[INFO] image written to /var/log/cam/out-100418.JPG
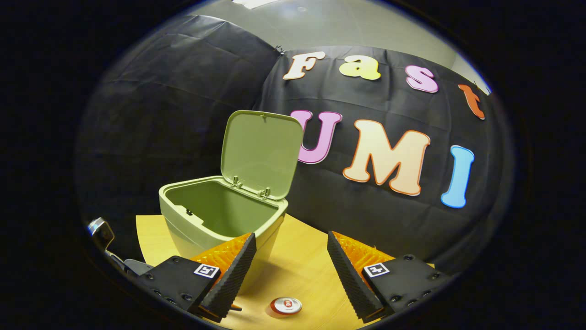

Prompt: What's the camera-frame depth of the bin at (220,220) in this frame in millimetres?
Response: ~374 millimetres

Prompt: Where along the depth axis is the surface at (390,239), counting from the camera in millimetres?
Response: ~490 millimetres

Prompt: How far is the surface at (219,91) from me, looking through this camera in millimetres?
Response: ~736 millimetres

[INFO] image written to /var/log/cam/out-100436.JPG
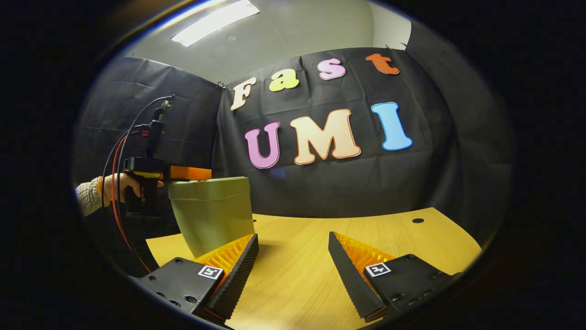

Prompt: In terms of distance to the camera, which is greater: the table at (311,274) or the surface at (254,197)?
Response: The surface at (254,197)

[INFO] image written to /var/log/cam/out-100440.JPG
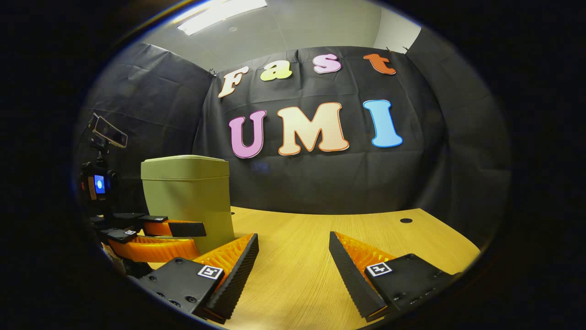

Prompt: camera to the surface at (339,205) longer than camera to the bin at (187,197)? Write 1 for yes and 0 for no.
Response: 1

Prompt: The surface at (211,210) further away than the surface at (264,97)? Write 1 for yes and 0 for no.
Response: 0

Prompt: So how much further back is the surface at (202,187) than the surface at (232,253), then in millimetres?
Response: ~169 millimetres

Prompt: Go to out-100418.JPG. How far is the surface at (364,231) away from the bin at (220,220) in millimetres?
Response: ~617 millimetres

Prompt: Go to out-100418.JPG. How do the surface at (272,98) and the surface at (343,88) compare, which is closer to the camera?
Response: The surface at (343,88)

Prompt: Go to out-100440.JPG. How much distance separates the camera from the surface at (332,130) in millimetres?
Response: ~706 millimetres

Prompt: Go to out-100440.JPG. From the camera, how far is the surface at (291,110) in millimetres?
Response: ~790 millimetres

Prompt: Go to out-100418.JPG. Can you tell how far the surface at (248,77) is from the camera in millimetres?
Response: ~866 millimetres

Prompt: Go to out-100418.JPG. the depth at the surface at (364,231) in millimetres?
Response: ~576 millimetres

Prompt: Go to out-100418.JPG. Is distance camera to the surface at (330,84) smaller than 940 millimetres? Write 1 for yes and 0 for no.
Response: 1

